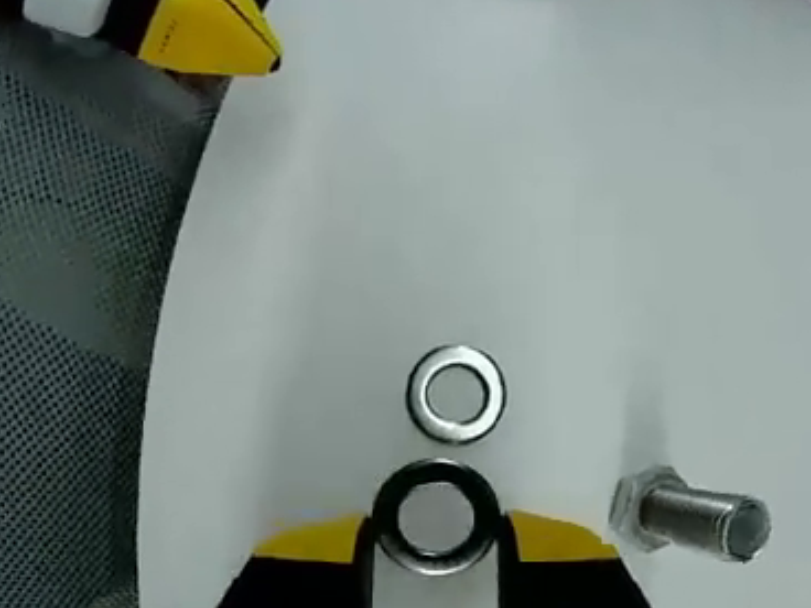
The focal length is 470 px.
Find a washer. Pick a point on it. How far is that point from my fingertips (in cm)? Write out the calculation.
Where the fingertips would meet: pixel (457, 503), depth ~ 12.8 cm
Washer: pixel (457, 357), depth ~ 17.6 cm
Ahead = object depth - fingertip depth = 17.6 - 12.8 = 4.8 cm
Right of the fingertips ~ 0.3 cm
Down from the fingertips ~ -3.8 cm
Straight-line distance = sqrt(ahead**2 + right**2 + down**2) = sqrt(4.8**2 + 0.3**2 + (-3.8)**2) = 6.1 cm
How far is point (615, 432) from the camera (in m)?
0.166
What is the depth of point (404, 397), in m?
0.173
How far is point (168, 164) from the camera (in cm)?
20.7
